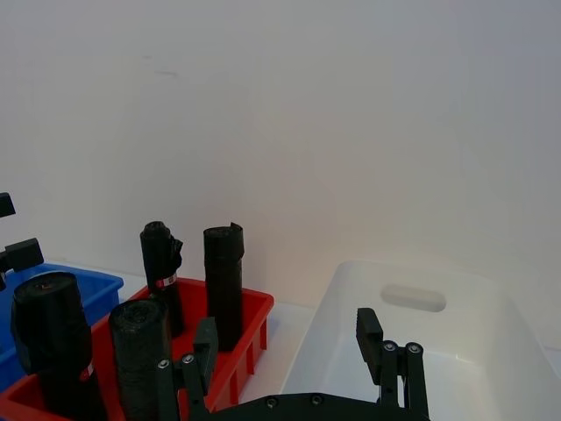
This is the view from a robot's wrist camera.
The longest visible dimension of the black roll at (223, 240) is 16.2 centimetres.
